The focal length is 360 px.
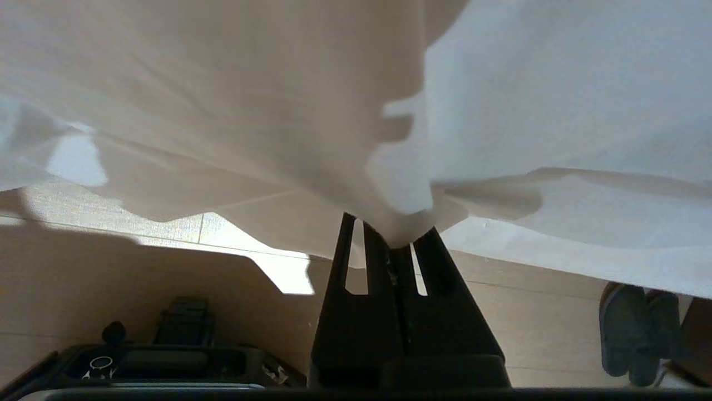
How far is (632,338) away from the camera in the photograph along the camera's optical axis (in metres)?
0.885

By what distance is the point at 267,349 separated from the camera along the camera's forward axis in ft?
2.376

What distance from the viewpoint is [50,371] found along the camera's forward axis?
0.413 m

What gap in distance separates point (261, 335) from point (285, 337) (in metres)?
0.049

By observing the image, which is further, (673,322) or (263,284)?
(673,322)

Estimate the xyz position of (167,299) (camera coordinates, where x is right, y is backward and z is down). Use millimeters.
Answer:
(-353, -661, 179)

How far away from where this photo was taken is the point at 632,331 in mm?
878

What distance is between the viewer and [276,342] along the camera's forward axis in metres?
0.727

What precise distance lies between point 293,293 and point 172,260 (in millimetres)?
230

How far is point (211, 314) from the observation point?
2.220 feet

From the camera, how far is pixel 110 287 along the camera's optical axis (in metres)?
0.636

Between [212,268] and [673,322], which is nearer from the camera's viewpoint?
[212,268]

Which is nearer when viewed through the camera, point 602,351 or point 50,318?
point 50,318

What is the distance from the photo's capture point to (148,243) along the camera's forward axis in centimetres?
62.9

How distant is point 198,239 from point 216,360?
244mm

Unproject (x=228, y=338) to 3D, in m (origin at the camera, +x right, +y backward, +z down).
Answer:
(-0.252, -0.698, 0.265)

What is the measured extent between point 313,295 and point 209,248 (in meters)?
0.218

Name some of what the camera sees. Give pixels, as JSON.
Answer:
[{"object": "duvet", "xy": [278, 100]}]
